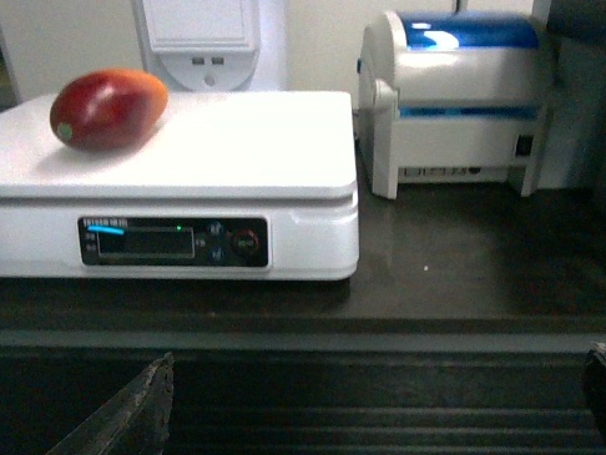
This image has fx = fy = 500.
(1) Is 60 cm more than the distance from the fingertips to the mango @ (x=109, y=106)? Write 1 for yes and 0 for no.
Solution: 1
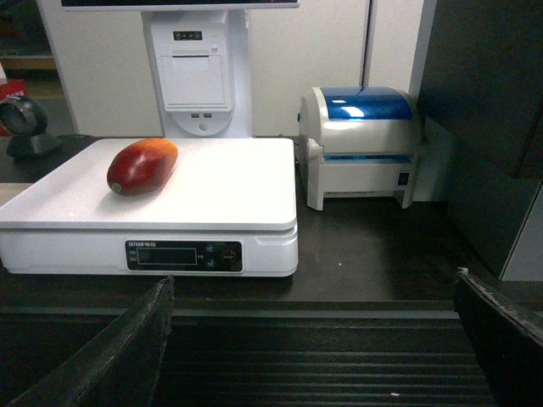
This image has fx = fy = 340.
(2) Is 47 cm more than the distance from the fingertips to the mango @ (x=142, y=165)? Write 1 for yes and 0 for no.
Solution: 1
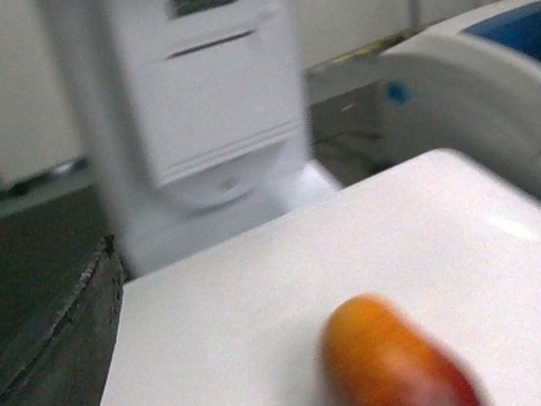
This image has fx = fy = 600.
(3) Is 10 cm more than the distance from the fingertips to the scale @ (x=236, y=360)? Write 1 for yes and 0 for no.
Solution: 0
